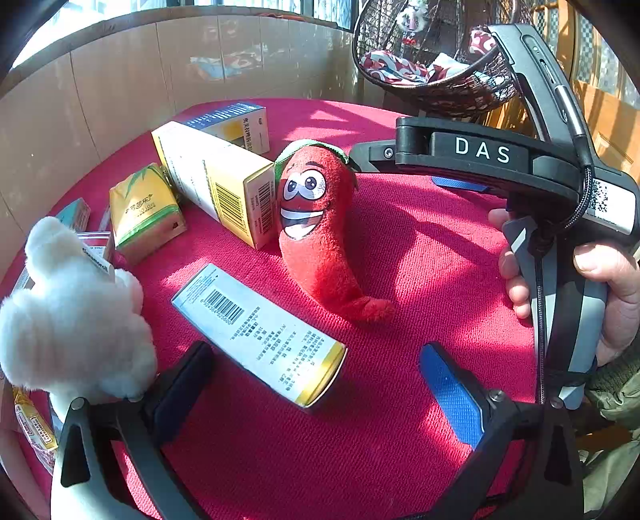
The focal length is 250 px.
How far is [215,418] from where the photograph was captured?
9.1 centimetres

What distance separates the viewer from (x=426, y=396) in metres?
0.097

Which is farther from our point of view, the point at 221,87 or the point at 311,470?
the point at 221,87

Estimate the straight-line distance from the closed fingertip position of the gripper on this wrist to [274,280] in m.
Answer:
0.038

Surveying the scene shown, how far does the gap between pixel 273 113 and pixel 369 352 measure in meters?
0.349

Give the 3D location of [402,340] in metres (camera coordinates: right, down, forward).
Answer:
(0.043, 0.034, 0.115)

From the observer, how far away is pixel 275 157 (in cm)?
22.3

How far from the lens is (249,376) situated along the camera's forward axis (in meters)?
0.104

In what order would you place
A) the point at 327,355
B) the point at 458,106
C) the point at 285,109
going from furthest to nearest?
the point at 458,106
the point at 285,109
the point at 327,355

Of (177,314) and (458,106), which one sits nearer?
(177,314)

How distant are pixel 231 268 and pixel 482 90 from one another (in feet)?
3.281

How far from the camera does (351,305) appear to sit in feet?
0.349

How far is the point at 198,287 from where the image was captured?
0.092 meters

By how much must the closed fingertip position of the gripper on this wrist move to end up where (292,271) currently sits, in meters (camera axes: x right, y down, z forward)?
(-0.011, -0.035, -0.010)

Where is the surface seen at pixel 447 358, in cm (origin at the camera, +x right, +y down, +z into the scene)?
(5.5, 3.6, 8.9)

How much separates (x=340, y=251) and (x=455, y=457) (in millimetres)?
116

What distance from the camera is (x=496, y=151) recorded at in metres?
0.064

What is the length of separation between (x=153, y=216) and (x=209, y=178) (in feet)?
0.165

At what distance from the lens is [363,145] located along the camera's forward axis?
0.127m

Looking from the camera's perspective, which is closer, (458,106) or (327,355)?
(327,355)

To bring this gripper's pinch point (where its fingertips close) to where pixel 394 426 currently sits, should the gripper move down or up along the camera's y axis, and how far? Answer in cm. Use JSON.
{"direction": "down", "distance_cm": 3.3}

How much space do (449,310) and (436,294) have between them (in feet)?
0.041

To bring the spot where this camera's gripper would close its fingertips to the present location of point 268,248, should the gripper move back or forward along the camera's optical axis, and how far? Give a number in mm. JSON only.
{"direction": "forward", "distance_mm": 20}

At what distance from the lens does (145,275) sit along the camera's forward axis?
0.451ft

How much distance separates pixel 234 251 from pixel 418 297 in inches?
4.49

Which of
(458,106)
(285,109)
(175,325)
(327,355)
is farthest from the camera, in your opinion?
(458,106)

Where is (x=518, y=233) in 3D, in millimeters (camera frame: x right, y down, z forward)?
(105, -20, 96)
